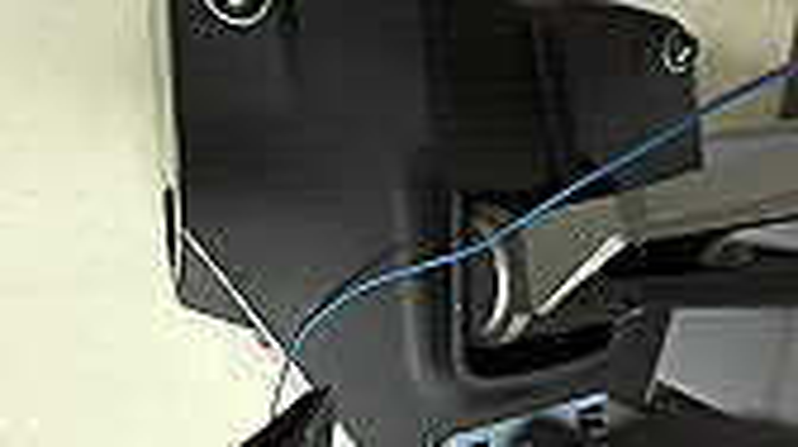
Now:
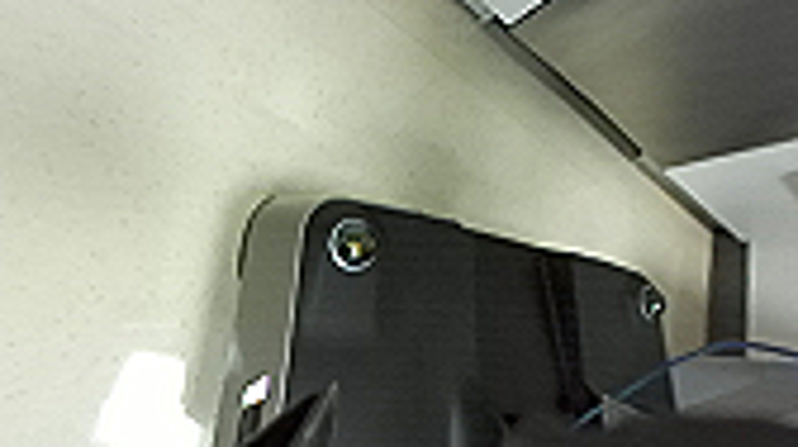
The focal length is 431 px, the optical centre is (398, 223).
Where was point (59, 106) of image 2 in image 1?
out of view
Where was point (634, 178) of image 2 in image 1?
out of view
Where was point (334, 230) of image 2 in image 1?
out of view
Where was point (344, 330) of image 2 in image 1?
[246, 95]
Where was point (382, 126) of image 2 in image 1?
out of view
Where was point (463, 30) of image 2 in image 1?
out of view
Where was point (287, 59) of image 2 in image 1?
out of view
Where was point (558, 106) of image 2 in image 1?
out of view
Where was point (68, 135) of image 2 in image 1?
out of view
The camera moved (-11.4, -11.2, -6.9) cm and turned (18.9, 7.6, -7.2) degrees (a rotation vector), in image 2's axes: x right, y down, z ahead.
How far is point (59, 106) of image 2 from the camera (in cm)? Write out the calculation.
In image 1: out of view, so can't triangulate
Depth ≈ 61.1 cm
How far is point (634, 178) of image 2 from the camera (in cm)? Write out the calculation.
In image 1: out of view, so can't triangulate
Depth ≈ 131.8 cm
